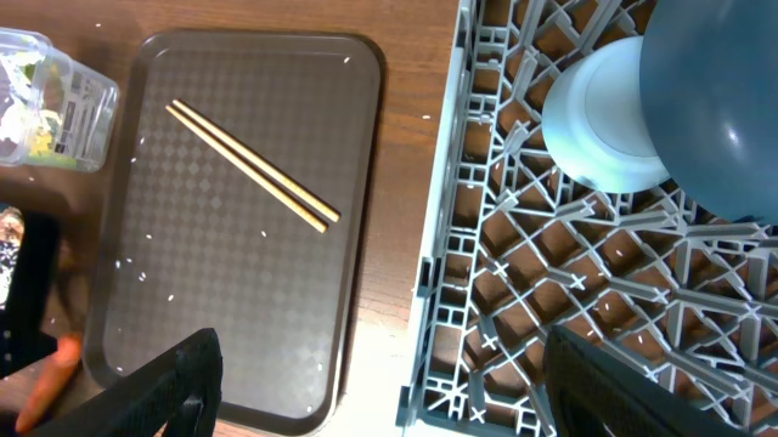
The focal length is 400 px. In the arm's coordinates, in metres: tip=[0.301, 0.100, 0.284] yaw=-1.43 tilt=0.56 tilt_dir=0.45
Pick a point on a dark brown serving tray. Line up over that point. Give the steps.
Dark brown serving tray: at (216, 262)
Where the gripper would land: (444, 283)
Error right in the image ≈ -0.243 m
Error up in the image ≈ 0.017 m
Image right, in the arm's axes = (cos(yaw), sin(yaw)) = (cos(-1.43), sin(-1.43)) = (0.140, -0.990)
Image up, in the arm's axes = (-sin(yaw), cos(yaw)) = (0.990, 0.140)
Move = error right × image right + error up × image up = -0.243 × (0.140, -0.990) + 0.017 × (0.990, 0.140) = (-0.017, 0.243) m
Goal = tip + move = (0.301, 0.100) + (-0.017, 0.243) = (0.284, 0.343) m
Length of the move = √((-0.017)² + 0.243²) = 0.244 m
Lined up before moving (within 0.02 m)? 0.244 ≥ 0.02, so no
